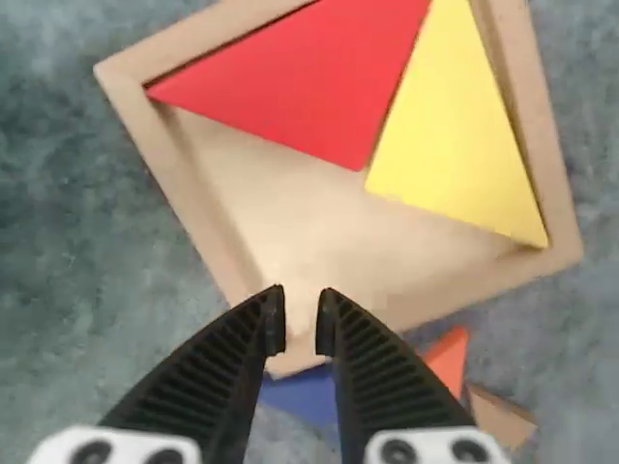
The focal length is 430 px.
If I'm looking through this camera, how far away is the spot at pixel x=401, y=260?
16.0 centimetres

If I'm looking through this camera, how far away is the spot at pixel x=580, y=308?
17.3 centimetres

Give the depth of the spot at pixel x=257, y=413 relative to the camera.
18.7 centimetres

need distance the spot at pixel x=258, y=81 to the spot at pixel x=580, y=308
14.9 centimetres

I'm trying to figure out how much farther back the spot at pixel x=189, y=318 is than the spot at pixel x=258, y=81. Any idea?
4.1 centimetres

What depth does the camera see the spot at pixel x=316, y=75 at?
12.7 centimetres

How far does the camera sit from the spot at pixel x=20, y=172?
14.5 centimetres

